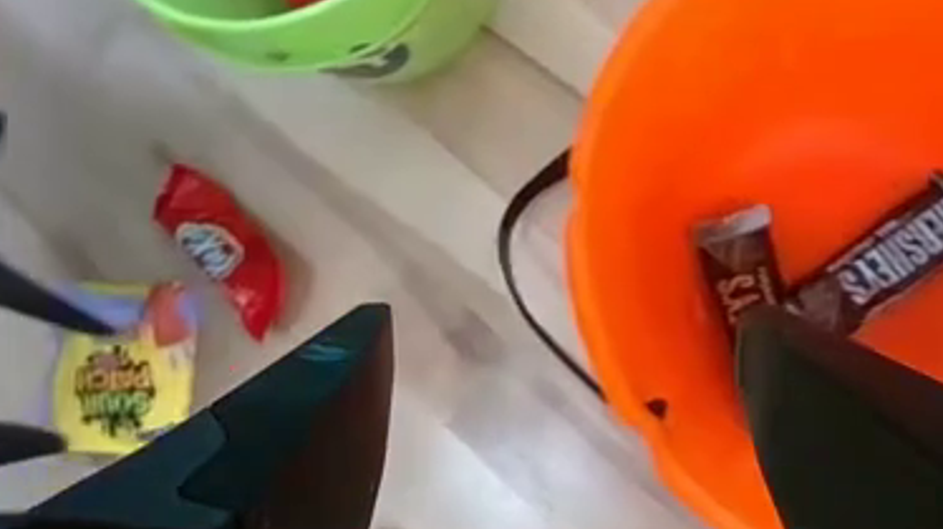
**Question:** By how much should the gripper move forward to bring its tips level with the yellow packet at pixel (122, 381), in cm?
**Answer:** The yellow packet at pixel (122, 381) is 22.7cm ahead.

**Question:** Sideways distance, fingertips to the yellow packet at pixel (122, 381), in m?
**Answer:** 0.188m left, approximately.

